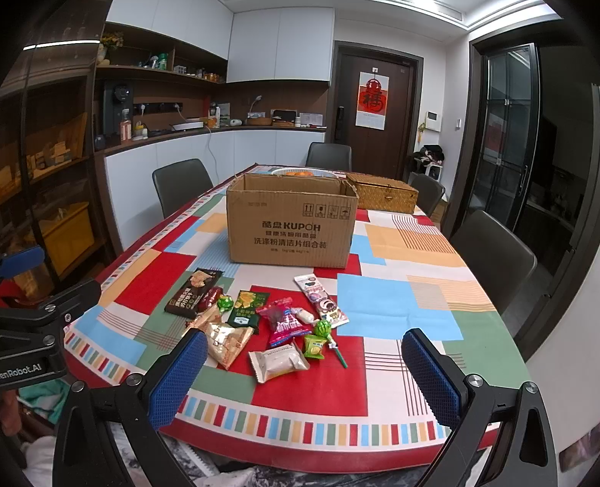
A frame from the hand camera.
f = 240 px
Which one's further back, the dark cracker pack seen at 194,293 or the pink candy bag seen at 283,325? That's the dark cracker pack.
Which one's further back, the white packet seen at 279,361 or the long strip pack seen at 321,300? That's the long strip pack.
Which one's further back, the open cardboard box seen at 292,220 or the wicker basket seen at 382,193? That's the wicker basket.
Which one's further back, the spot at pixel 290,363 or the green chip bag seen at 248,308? That's the green chip bag seen at 248,308.
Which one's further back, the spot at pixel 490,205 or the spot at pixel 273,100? That's the spot at pixel 273,100.
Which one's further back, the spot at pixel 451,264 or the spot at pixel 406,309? That's the spot at pixel 451,264.
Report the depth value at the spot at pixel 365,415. It's about 8.2 inches away.
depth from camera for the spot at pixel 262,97 Around 86.0 inches.
